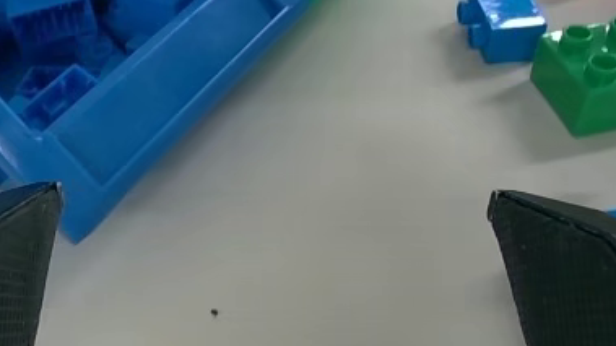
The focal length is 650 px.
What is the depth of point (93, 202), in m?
0.175
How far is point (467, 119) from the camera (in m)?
0.220
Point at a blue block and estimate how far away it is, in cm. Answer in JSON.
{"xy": [503, 18], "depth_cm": 23.1}
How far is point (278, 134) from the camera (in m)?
0.228
